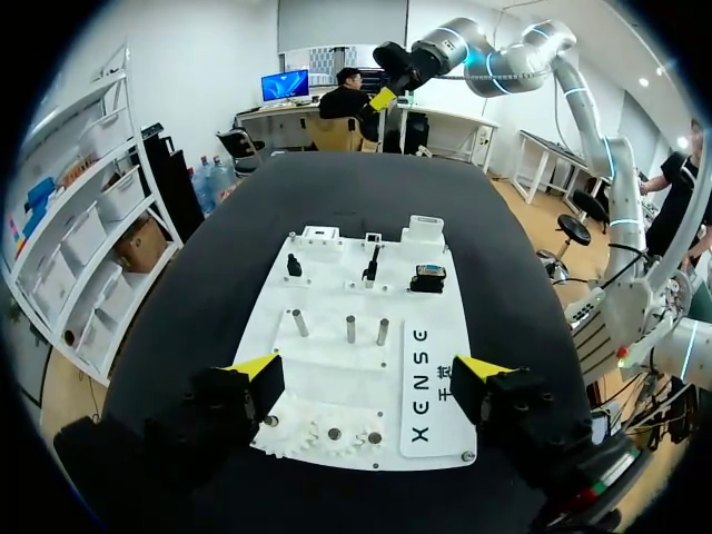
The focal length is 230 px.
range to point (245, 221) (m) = 0.402
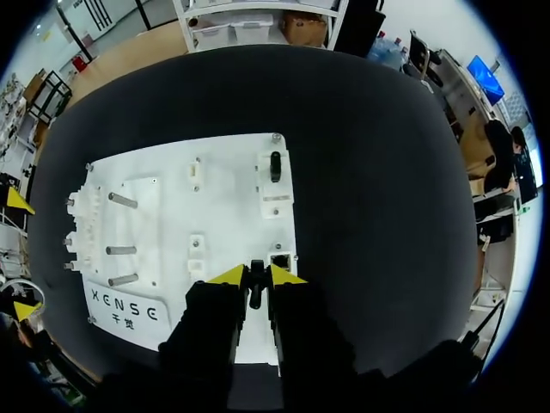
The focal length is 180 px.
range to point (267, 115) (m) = 0.205
